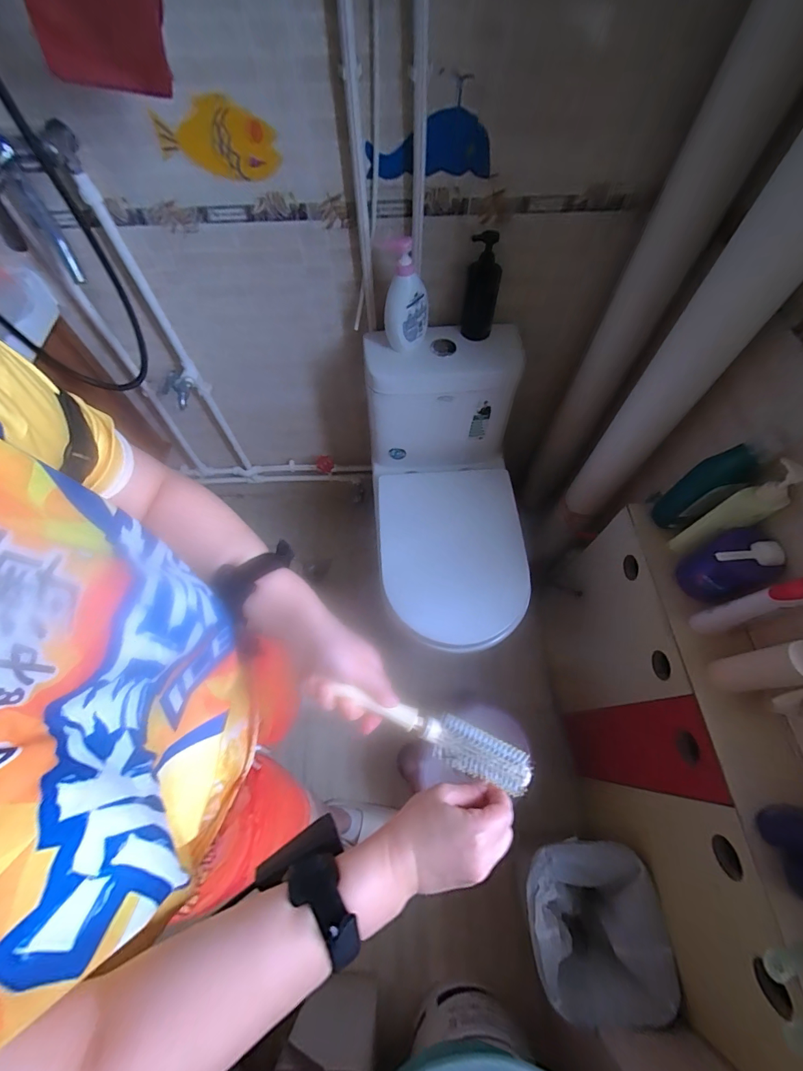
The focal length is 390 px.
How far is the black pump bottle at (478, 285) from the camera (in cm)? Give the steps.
Endpoints: (491, 229), (474, 341)
Actual span: about 23.4 cm
Span in the image = sqrt((491 - 474)^2 + (341 - 229)^2) = 113 px
Distance = focal length * actual span / span in the image = 390 * 23.4 / 113 = 80.8 cm
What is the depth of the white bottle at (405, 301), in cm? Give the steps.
Endpoints: (406, 235), (405, 351)
Actual span: about 22.2 cm
Span in the image = sqrt((406 - 405)^2 + (351 - 235)^2) = 116 px
Distance = focal length * actual span / span in the image = 390 * 22.2 / 116 = 74.6 cm
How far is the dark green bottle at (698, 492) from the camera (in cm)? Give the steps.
Endpoints: (652, 522), (757, 451)
Actual span: about 22.0 cm
Span in the image = sqrt((757 - 652)^2 + (522 - 451)^2) = 127 px
Distance = focal length * actual span / span in the image = 390 * 22.0 / 127 = 67.6 cm
